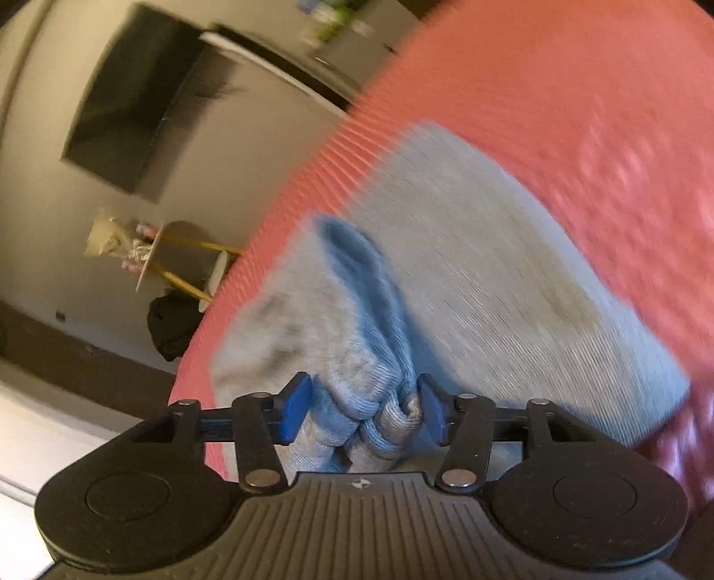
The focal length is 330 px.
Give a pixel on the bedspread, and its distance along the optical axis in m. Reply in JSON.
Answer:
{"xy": [580, 112], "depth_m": 0.163}

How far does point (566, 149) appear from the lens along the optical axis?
167 millimetres

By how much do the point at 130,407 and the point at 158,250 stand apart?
1.50 metres

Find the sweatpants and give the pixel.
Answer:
(491,268)

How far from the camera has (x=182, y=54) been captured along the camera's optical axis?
3.727 ft

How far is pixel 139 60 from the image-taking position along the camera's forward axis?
106.6cm

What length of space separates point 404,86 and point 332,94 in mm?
1249

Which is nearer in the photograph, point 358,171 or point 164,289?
point 358,171

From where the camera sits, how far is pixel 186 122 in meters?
1.44

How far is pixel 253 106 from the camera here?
1.51 metres

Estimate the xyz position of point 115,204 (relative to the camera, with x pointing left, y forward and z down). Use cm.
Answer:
(147.9, 154.1, -59.2)

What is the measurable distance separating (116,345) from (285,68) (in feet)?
7.62

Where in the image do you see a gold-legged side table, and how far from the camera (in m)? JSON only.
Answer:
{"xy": [179, 263], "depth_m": 1.899}

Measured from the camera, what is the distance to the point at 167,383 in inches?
97.34

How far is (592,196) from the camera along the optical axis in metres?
0.15

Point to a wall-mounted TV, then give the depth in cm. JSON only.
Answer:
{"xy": [130, 103], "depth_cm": 119.0}

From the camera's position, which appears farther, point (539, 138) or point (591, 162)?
point (539, 138)

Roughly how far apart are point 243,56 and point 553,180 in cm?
155.4

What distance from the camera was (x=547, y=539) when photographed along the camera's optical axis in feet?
0.12

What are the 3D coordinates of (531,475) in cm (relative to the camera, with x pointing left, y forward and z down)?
(-3.4, 5.4, 3.5)

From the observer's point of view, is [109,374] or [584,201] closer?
[584,201]
